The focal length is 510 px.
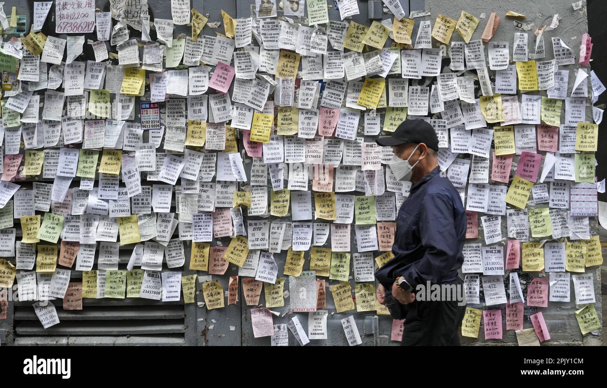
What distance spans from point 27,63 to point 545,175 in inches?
174

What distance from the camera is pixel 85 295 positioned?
14.1 feet

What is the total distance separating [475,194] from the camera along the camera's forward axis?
4.25m

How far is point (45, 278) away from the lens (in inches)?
169

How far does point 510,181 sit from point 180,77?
9.48 feet

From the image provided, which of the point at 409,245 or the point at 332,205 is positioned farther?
the point at 332,205

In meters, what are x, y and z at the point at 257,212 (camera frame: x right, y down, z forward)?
(-0.38, 0.15, 4.18)

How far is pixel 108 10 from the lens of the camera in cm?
416

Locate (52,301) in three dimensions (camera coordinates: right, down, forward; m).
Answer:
(-2.15, 0.92, 4.33)

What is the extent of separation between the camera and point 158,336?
431 cm

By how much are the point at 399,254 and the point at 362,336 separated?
58.4 inches

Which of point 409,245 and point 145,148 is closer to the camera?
point 409,245

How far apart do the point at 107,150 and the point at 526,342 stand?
12.7 feet

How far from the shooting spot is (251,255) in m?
4.24

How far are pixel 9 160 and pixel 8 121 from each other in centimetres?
33

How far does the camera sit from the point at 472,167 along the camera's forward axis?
13.9 feet

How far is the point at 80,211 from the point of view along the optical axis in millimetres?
4242

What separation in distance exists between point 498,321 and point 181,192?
2.88 m

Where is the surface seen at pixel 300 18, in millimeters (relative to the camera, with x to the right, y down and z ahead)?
(-21, -1430, 4125)

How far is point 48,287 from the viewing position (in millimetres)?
4297
